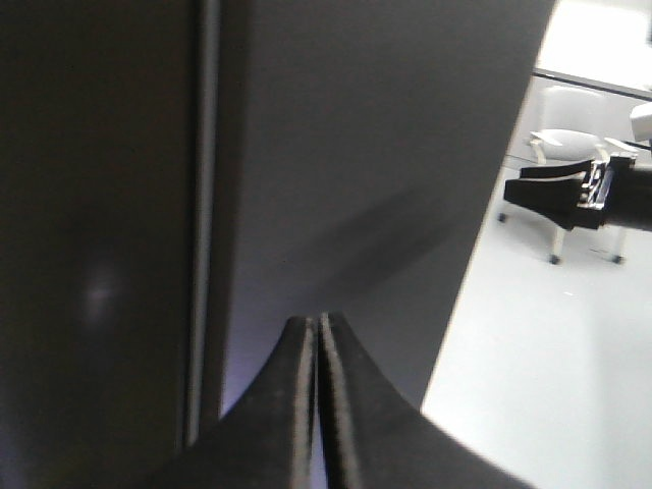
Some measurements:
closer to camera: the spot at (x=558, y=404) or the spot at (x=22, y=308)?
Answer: The spot at (x=22, y=308).
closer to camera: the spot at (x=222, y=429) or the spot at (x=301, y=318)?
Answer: The spot at (x=222, y=429).
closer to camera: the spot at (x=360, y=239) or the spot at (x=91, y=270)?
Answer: The spot at (x=91, y=270).
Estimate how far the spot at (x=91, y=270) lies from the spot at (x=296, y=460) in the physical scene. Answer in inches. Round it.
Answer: 11 inches.
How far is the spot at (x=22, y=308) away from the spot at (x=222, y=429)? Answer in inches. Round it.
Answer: 11 inches.
